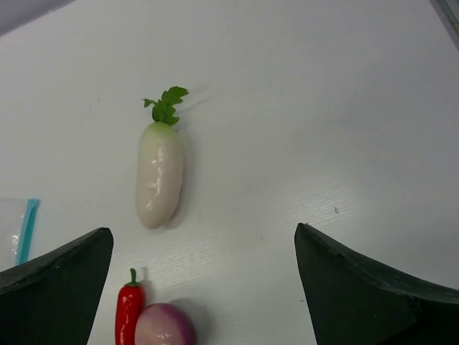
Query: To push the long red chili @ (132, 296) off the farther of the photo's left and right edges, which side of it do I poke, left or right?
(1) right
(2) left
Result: 2
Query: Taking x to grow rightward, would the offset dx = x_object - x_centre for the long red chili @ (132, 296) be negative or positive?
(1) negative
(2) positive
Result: 1
